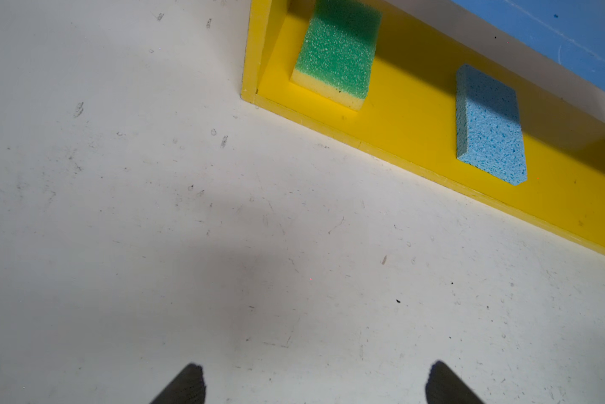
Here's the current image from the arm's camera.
Tell me how the hand must move, in its own frame, to be at the blue sponge @ (489, 128).
1: 18.4 cm to the left, 2.6 cm up, 24.2 cm forward
2: 18.4 cm to the right, 2.6 cm up, 24.2 cm forward
3: 18.4 cm to the right, 2.6 cm down, 24.2 cm forward
4: 18.4 cm to the left, 2.6 cm down, 24.2 cm forward

2

vertical offset, wrist-cam image, gripper line to the green sponge @ (333, 65)
1: 8.3 cm down
2: 8.3 cm up

2

In image terms, is the green sponge @ (333, 65) left of the end effector?
1: Yes
2: No

2

In the direction the gripper is pointing, how far off is the green sponge @ (333, 65)?
1: 11.3 cm
2: 21.5 cm

2

What's the z-distance of the yellow bottom board @ (576, 197) from the camera?
1: 72.5 cm
2: 33.2 cm

2

Gripper needs to go left or right to reach the yellow bottom board @ (576, 197)?
1: left
2: right

2

